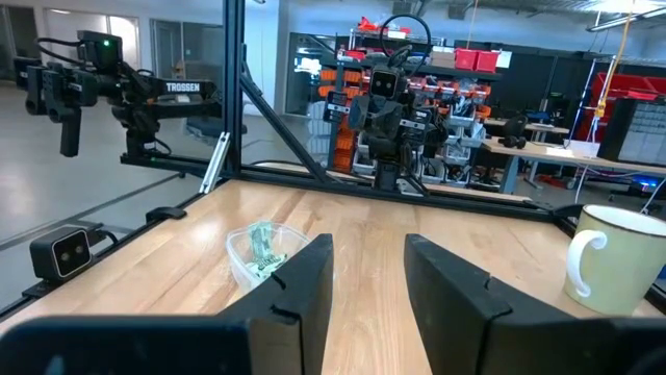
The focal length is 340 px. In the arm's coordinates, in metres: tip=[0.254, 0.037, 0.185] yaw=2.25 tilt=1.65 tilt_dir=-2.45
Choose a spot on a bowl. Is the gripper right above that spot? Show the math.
Bowl: at (244, 261)
Where the gripper would land: below the picture
Error right in the picture ≈ -0.115 m
Error up in the picture ≈ 0.300 m
Picture right, in the arm's axes = (cos(yaw), sin(yaw)) = (cos(2.25), sin(2.25)) = (-0.628, 0.778)
Picture up, in the arm's axes = (-sin(yaw), cos(yaw)) = (-0.778, -0.628)
Move = error right × picture right + error up × picture up = -0.115 × (-0.628, 0.778) + 0.300 × (-0.778, -0.628) = (-0.161, -0.278) m
New position = tip + move = (0.254, 0.037) + (-0.161, -0.278) = (0.093, -0.241) m
Length of the move = √((-0.161)² + (-0.278)²) = 0.321 m
Lined up (within 0.02 m)? 0.321 ≥ 0.02, so no
